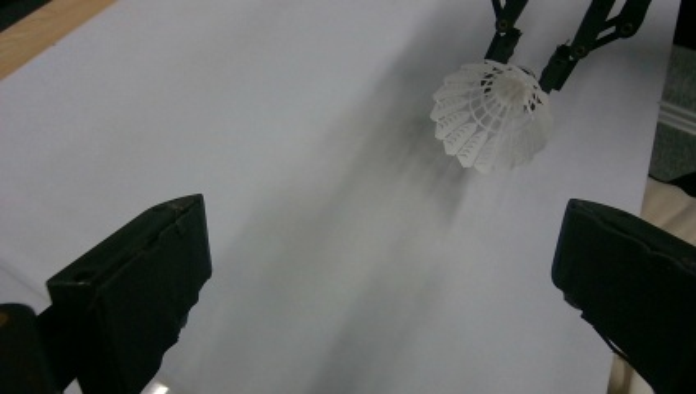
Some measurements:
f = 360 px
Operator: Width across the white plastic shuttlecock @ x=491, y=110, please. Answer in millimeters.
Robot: 66
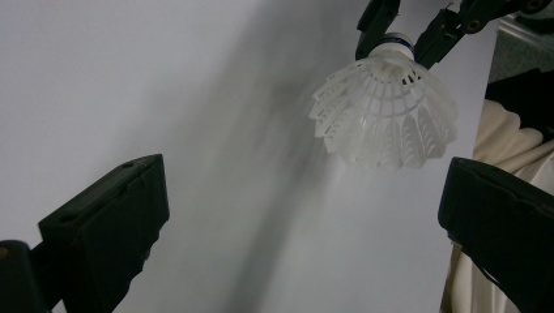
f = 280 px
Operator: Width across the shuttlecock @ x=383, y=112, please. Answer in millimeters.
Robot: 59
